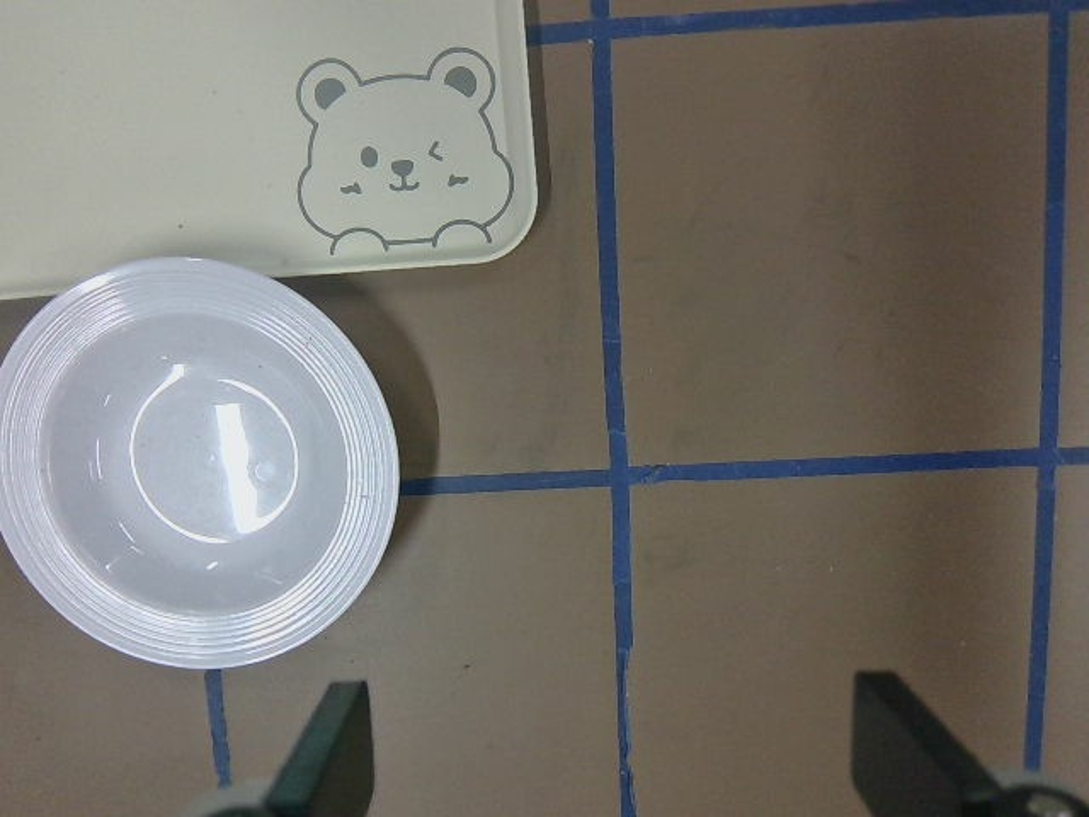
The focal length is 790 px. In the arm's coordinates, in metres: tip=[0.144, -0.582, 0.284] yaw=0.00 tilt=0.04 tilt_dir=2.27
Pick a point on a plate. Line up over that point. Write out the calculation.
Plate: pixel (198, 458)
Where the gripper would land: (585, 471)
Error right in the picture: about -0.218 m
Error up in the picture: about 0.012 m
Picture right, in the arm's axes = (cos(yaw), sin(yaw)) = (cos(0.00), sin(0.00)) = (1.000, 0.000)
Picture up, in the arm's axes = (-sin(yaw), cos(yaw)) = (0.000, 1.000)
Move = error right * picture right + error up * picture up = -0.218 * (1.000, 0.000) + 0.012 * (0.000, 1.000) = (-0.218, 0.012) m
New position = tip + move = (0.144, -0.582) + (-0.218, 0.012) = (-0.074, -0.570) m
Distance to move = sqrt((-0.218)^2 + 0.012^2) = 0.218 m
Already lined up (within 0.02 m)? 0.218 >= 0.02, so no
